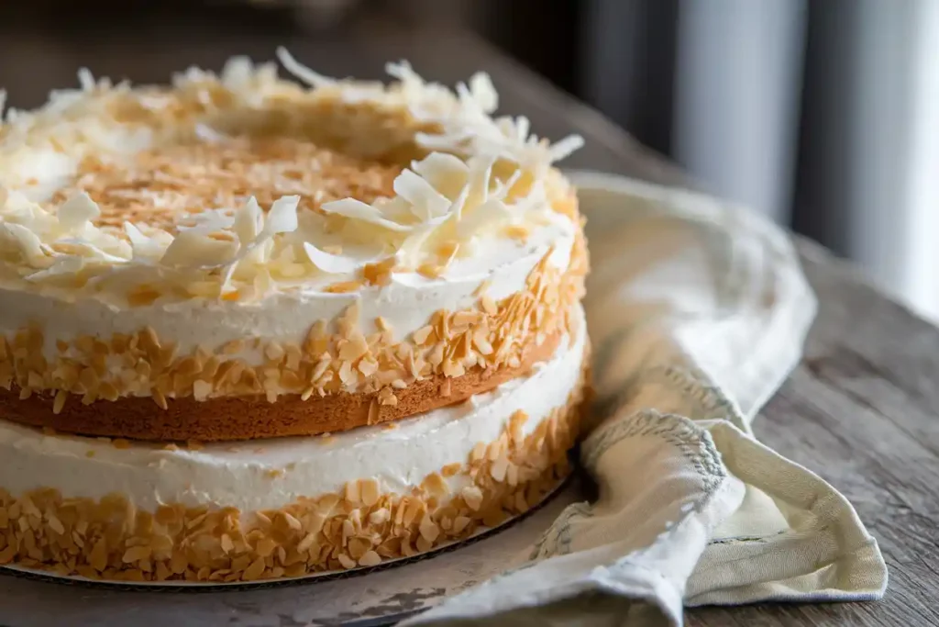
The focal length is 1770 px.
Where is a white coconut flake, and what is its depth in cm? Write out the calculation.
Position in the image: (363, 213)
Edges: (323, 203), (414, 229)
Apparent size = sqrt((414 - 323)**2 + (229 - 203)**2) = 95 px
Physical size ~ 2.8 cm
Distance from the camera = focal length * physical size / apparent size = 1770 * 2.8 / 95 = 52.2 cm
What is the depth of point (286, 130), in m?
0.685
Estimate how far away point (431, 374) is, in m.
0.537
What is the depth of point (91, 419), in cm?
52.2
